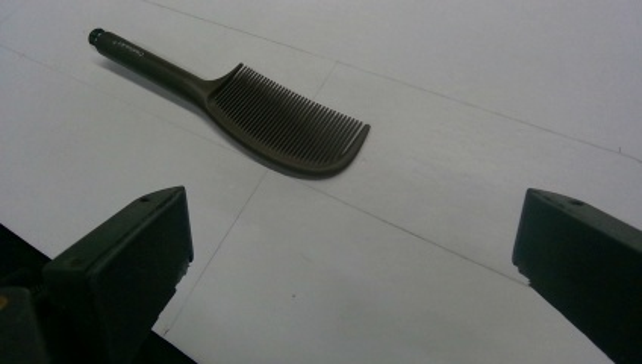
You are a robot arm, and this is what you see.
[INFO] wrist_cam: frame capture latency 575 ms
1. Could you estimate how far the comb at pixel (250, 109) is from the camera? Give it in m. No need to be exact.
0.22 m
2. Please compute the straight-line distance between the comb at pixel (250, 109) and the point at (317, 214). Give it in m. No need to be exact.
0.09 m
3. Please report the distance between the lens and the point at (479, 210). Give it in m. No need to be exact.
0.18 m
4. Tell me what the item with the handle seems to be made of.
It seems to be made of dark plastic.
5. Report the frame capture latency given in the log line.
The frame capture latency is 575 ms.
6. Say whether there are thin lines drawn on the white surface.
Yes, thin lines cross the white surface.
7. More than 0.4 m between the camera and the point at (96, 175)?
no
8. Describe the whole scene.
A dark comb with a long handle and a curved back lies on a white surface marked with thin lines. Two dark gripper fingers reach in from the lower left and lower right, with the space between them empty.
